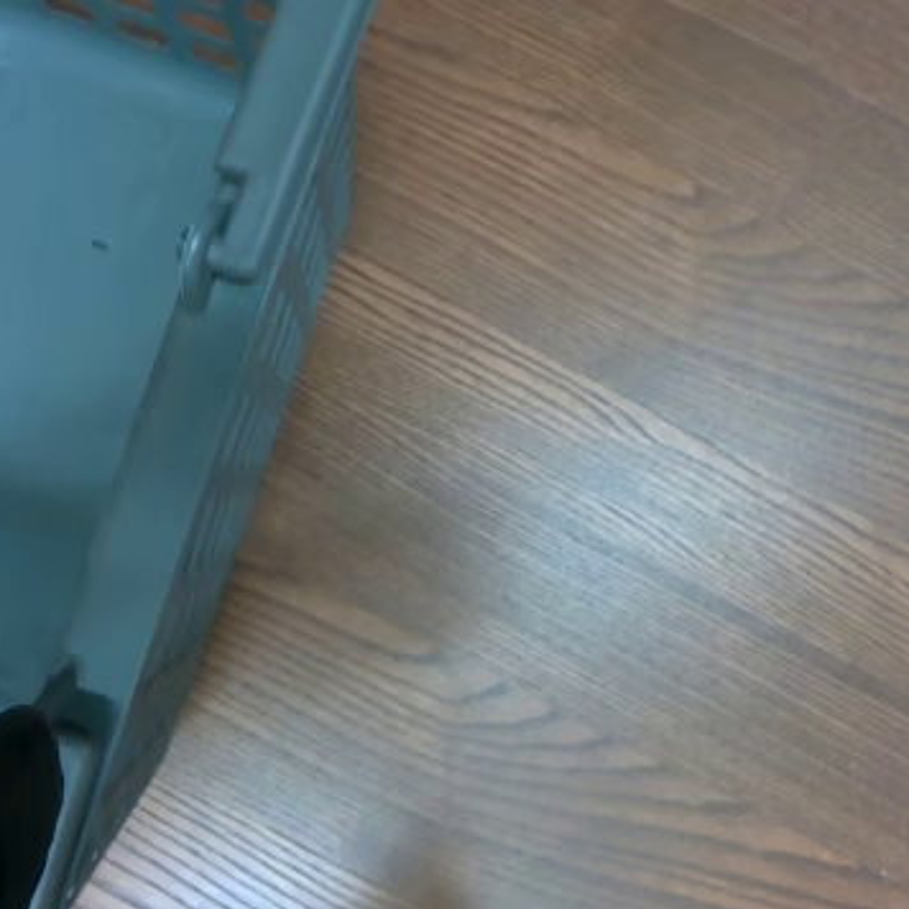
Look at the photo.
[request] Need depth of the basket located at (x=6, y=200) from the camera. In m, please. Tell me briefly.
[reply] Close to 0.412 metres.
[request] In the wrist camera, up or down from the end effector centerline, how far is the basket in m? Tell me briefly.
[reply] 0.009 metres up in the tool frame.
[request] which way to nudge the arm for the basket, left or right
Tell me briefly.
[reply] That's left.
